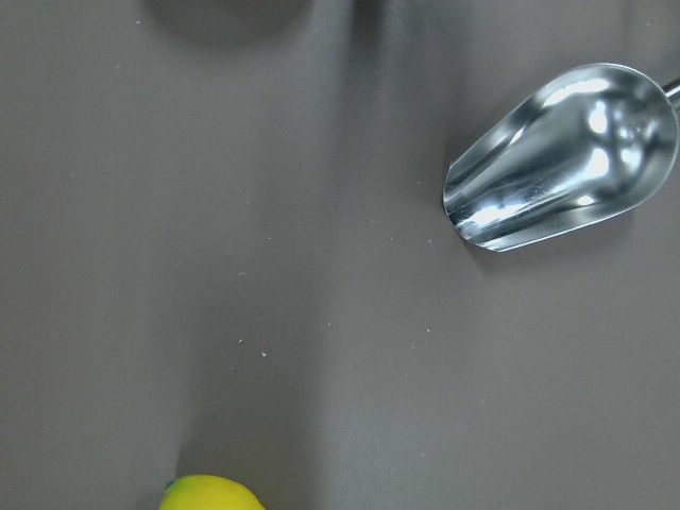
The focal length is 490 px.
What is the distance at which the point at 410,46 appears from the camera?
35.9 centimetres

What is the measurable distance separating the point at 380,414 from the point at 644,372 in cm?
18.7

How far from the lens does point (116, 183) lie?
0.359m

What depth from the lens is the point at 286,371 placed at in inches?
13.80

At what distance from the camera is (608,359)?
0.345 metres

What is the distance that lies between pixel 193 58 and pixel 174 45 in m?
0.018

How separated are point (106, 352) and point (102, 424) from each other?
0.169 ft

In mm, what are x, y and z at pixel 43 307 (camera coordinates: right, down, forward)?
(-217, 39, 357)

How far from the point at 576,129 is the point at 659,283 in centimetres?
12.6

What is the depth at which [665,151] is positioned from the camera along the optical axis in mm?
309

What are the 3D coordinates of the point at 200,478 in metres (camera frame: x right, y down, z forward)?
(-0.092, 0.147, 0.319)

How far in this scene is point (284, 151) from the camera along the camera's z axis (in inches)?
14.07

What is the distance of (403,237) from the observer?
1.156 ft

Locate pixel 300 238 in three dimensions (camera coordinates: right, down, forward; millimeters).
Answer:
(-30, -11, 354)

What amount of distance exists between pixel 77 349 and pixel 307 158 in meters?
0.216

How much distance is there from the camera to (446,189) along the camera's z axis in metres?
0.342

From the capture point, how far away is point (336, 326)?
1.151 ft

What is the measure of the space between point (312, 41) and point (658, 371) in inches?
13.41
